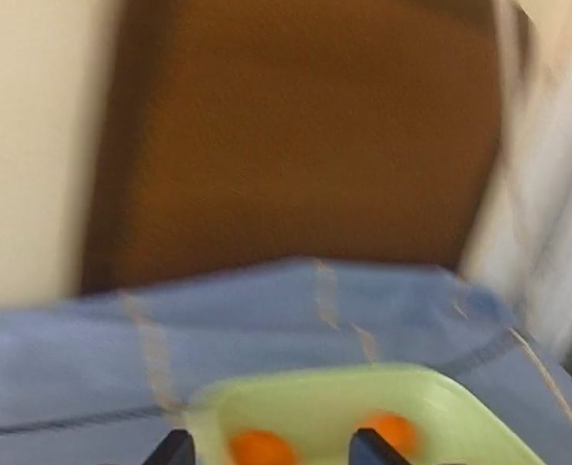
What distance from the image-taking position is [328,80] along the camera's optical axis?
15.46 inches

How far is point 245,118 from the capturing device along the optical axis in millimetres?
379

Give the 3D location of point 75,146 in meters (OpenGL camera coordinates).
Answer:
(-0.133, 0.057, -0.350)

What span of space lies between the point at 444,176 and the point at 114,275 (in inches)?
11.55

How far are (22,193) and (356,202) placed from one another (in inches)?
9.93

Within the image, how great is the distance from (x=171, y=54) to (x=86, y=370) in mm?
198

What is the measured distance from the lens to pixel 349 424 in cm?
32.2

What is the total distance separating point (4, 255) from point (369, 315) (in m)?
0.291

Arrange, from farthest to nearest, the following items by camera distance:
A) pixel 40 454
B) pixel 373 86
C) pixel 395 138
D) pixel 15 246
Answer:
1. pixel 395 138
2. pixel 373 86
3. pixel 15 246
4. pixel 40 454

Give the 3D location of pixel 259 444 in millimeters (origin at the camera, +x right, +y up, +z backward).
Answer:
(-13, -101, -265)

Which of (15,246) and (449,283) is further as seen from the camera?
(449,283)

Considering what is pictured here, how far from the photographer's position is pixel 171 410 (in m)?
0.330

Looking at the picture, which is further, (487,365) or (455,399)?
(487,365)

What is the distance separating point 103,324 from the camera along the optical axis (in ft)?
1.176

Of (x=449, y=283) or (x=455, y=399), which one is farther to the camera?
(x=449, y=283)

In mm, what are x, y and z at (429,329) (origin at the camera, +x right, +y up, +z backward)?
(125, -82, -487)

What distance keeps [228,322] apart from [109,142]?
15.1cm

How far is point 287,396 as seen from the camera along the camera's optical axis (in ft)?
0.979

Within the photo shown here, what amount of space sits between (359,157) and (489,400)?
0.214 m

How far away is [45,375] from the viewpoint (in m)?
0.320

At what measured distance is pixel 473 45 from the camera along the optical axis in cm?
43.8

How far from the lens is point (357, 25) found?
14.93 inches

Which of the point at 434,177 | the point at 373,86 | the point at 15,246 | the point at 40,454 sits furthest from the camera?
the point at 434,177
